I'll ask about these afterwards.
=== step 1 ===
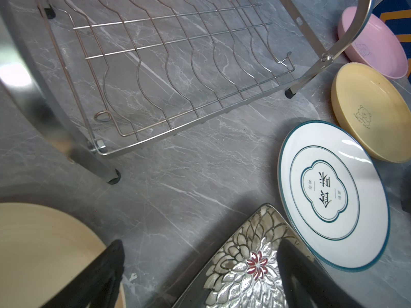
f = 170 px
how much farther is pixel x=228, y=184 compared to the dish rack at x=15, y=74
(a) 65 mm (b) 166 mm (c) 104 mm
(b)

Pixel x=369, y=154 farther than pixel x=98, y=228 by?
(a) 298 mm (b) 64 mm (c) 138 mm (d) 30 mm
(c)

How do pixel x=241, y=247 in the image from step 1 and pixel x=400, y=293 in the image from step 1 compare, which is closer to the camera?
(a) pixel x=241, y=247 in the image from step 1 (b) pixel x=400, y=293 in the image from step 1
(a)

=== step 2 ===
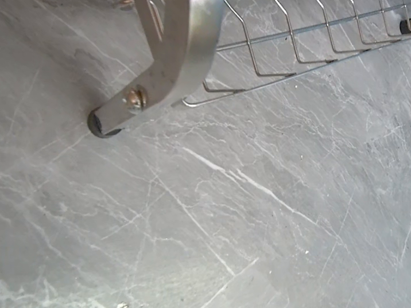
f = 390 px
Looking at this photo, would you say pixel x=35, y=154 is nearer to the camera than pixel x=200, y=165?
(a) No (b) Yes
(b)

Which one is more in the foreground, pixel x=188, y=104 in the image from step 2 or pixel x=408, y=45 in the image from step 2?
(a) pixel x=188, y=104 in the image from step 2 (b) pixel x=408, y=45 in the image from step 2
(a)

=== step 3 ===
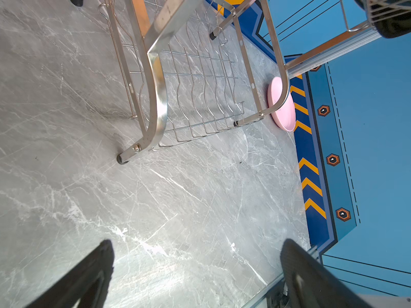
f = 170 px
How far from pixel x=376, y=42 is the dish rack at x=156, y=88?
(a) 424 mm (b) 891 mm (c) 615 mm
(b)

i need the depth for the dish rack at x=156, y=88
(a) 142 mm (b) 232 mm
(a)

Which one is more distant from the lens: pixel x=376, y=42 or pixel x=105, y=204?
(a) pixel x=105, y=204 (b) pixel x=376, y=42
(b)

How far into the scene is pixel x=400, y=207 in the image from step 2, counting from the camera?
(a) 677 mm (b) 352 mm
(b)

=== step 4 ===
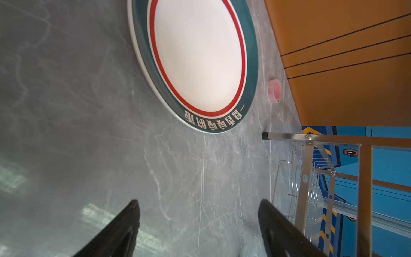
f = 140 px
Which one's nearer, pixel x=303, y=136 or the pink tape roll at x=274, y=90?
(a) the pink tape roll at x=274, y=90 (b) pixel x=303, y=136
(b)

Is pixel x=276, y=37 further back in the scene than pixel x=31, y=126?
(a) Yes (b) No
(a)

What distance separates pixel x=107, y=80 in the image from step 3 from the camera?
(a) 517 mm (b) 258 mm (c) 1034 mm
(b)

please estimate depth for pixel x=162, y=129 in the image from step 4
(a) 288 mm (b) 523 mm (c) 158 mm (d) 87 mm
(c)

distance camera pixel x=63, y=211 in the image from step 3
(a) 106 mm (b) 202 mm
(b)

